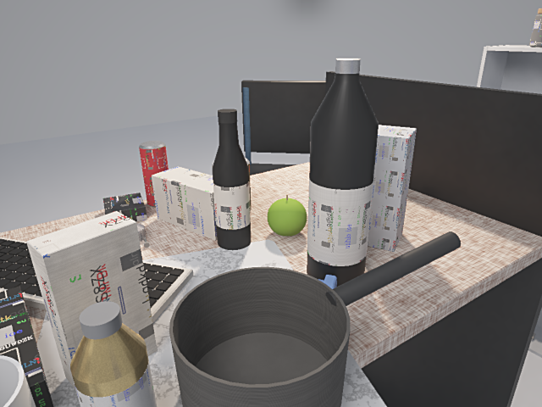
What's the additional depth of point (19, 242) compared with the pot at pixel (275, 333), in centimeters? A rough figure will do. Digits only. 19
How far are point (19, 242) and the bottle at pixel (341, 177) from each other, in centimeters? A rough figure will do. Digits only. 56
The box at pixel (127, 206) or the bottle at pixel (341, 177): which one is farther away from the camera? box
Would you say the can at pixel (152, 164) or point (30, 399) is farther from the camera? can at pixel (152, 164)
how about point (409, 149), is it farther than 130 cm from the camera No
